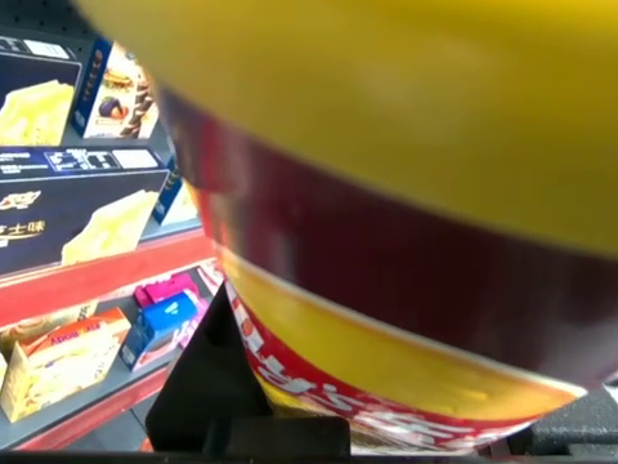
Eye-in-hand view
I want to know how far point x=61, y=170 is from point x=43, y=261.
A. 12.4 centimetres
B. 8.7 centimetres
B. 8.7 centimetres
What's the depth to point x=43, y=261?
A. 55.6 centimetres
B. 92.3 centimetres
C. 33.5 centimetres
C. 33.5 centimetres
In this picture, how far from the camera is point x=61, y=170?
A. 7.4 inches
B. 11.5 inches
B. 11.5 inches
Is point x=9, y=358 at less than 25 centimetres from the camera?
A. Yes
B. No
B. No
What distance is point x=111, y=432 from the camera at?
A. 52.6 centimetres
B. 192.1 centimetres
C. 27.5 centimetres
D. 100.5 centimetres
D. 100.5 centimetres
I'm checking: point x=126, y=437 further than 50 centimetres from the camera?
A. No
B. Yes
B. Yes
